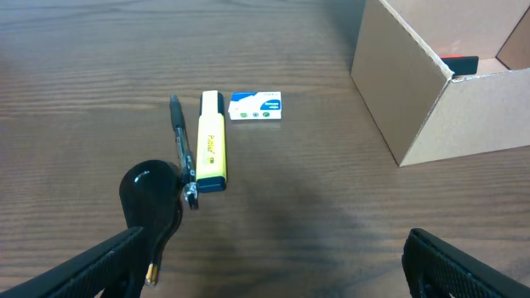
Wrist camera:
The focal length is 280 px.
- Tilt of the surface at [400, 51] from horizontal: 89 deg
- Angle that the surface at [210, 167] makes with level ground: 4 deg
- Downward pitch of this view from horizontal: 53 deg
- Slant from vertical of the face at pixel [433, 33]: 1 deg
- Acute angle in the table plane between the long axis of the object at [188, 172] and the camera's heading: 14 deg
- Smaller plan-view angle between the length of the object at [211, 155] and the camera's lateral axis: 84 deg
